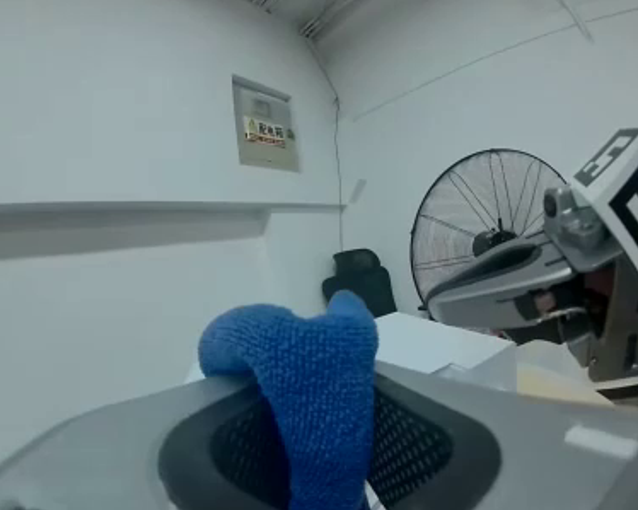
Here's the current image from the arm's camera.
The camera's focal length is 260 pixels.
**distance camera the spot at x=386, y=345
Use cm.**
39.6 cm

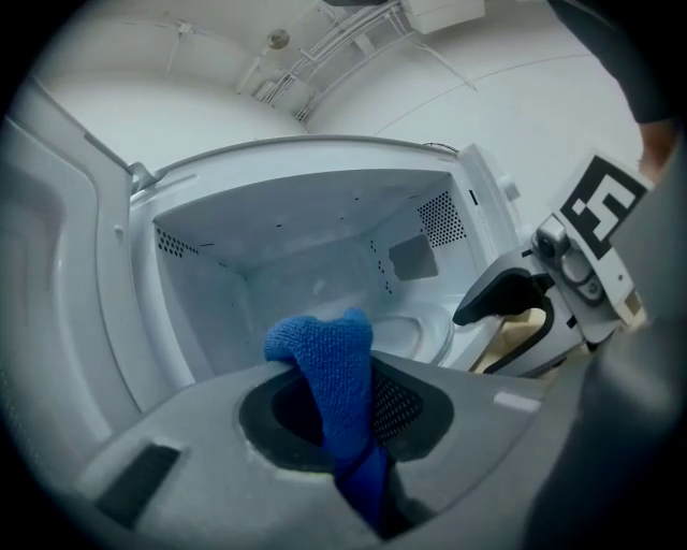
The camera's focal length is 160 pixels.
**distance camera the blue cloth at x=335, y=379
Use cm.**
5.8 cm

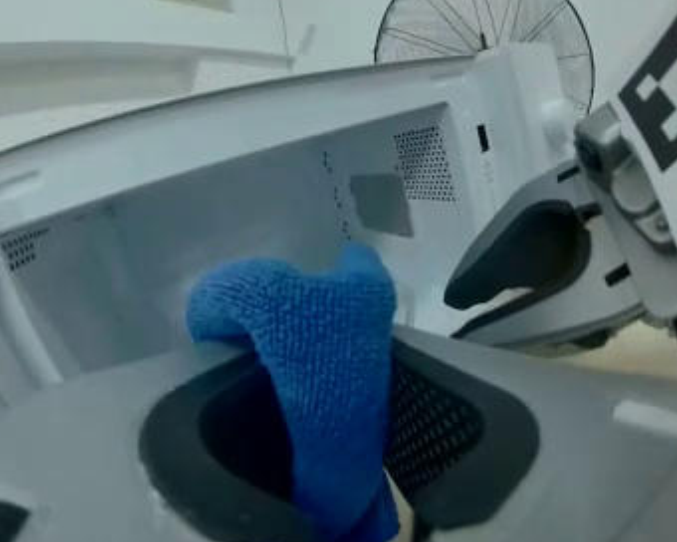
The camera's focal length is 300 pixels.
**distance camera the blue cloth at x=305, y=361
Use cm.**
7.1 cm

